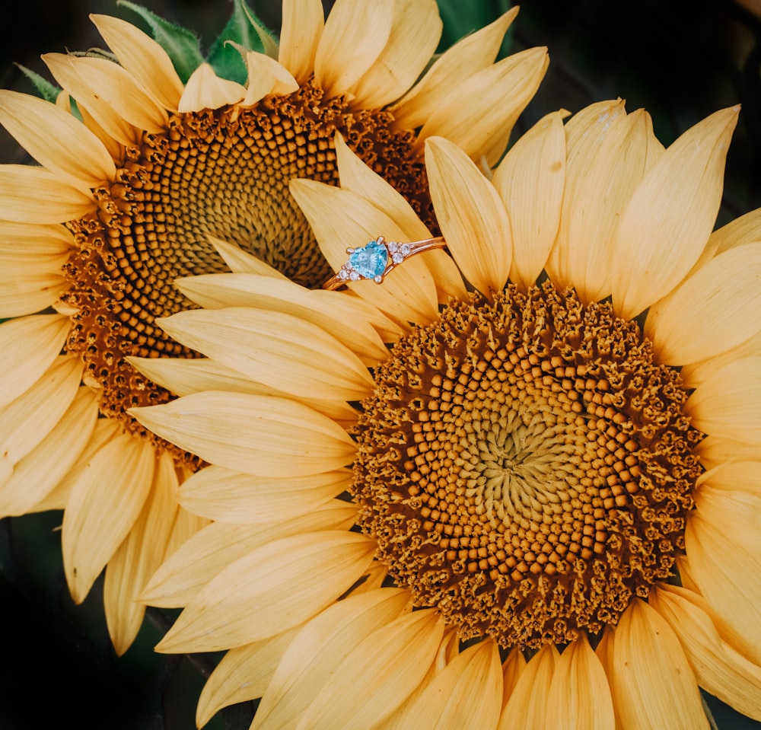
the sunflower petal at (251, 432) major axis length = 3.5 cm
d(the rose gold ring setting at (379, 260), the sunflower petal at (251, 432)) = 3.3 cm
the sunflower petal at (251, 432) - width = 1.2 cm
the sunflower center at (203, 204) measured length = 6.2 cm
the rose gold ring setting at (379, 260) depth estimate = 19.2 cm
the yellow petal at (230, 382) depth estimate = 20.2 cm
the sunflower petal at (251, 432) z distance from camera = 19.8 cm
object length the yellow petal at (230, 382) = 3.7 cm
